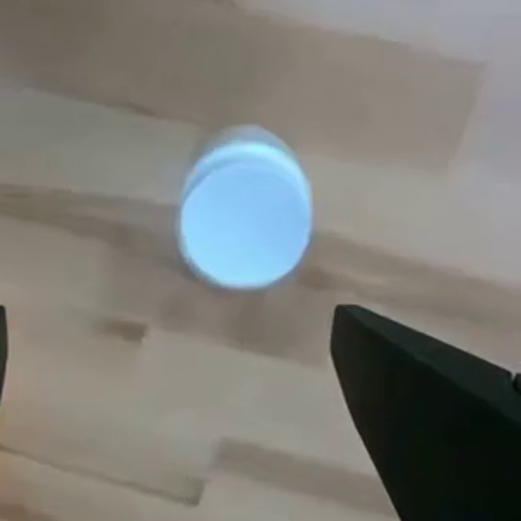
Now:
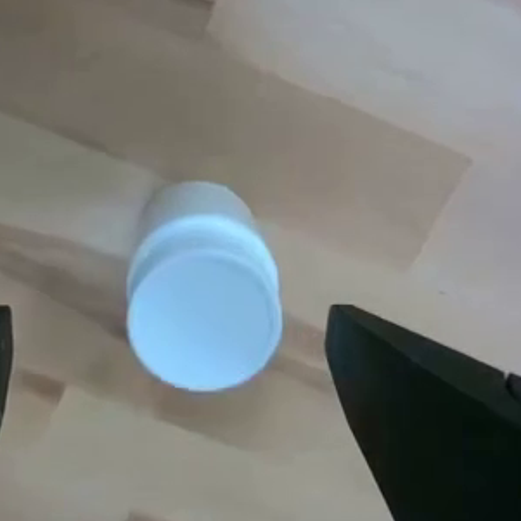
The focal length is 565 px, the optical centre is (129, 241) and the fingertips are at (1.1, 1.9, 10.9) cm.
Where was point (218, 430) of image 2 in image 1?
[289, 350]
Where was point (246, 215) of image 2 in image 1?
[278, 146]
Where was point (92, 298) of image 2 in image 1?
[158, 246]
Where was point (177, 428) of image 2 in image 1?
[252, 354]
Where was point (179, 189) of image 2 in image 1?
[218, 136]
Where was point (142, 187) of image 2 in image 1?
[189, 141]
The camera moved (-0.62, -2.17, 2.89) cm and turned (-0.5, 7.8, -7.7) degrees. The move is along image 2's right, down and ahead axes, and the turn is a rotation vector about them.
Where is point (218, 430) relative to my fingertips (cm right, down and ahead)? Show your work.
Same point in image 1: (289, 350)
Lens distortion: small
Corrected for the turn = (289, 350) rotated by (0.5, -7.8, 7.7) degrees = (193, 357)
Parallax in y = 357 - 430 = -73 px
Pixels from centre = 357 - 241 = 116 px
Depth = (focal length · move down - pixels from centre · move ahead) / parallax = (565 · (-2.17) - 116 · 2.89) / (-73) = (-1226.05 - 335.24) / (-73) = -1561.29 / (-73) = 21.4 cm
Right of the camera = (x - centre x) · depth / focal length = (218 - 129) · 21.4 / 565 = 3.4 cm
Down from the camera = (y - centre y) · depth / focal length = (430 - 241) · 21.4 / 565 = 7.2 cm
Offset = (right, down, depth) - fingertips = (3.4, 7.2, 21.4) - (1.1, 1.9, 10.9) = (2.3, 5.3, 10.5) cm
Would closing now pinch that exact spot? no
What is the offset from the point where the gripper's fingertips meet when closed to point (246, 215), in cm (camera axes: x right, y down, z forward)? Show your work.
Same point in image 1: (278, 146)
Lens distortion: small
Corrected for the turn = (278, 146) rotated by (0.5, -7.8, 7.7) degrees = (210, 159)
Parallax in y = 159 - 215 = -56 px
Pixels from centre = 159 - 241 = -82 px
Depth = (focal length · move down - pixels from centre · move ahead) / parallax = (565 · (-2.17) - (-82) · 2.89) / (-56) = (-1226.05 - (-236.98)) / (-56) = -989.07 / (-56) = 17.7 cm
Right of the camera = (x - centre x) · depth / focal length = (246 - 129) · 17.7 / 565 = 3.7 cm
Down from the camera = (y - centre y) · depth / focal length = (215 - 241) · 17.7 / 565 = -0.8 cm
Offset = (right, down, depth) - fingertips = (3.7, -0.8, 17.7) - (1.1, 1.9, 10.9) = (2.6, -2.7, 6.8) cm
Would closing now pinch that exact spot? no
